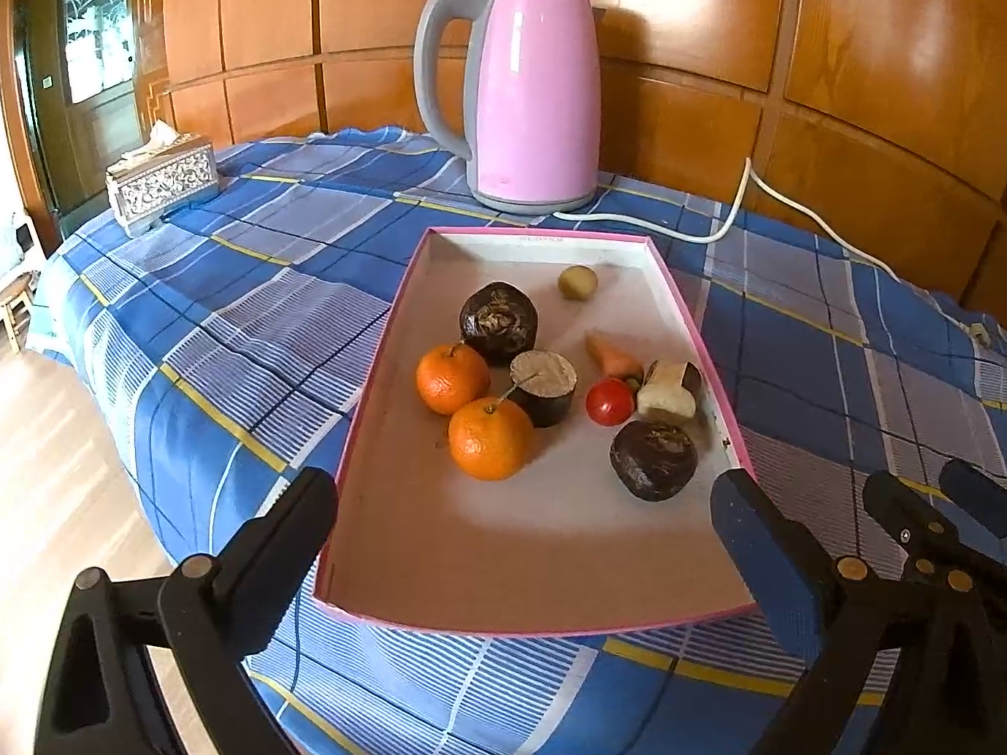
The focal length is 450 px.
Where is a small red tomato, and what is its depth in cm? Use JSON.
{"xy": [609, 404], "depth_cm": 23.1}
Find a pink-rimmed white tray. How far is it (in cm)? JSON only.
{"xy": [553, 549], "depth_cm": 18.6}
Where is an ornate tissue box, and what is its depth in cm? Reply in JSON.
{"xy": [159, 177], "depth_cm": 43.7}
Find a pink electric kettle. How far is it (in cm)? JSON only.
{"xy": [528, 147], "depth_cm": 41.0}
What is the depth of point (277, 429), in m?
0.228
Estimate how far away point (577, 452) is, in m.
0.228
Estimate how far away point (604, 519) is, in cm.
19.8
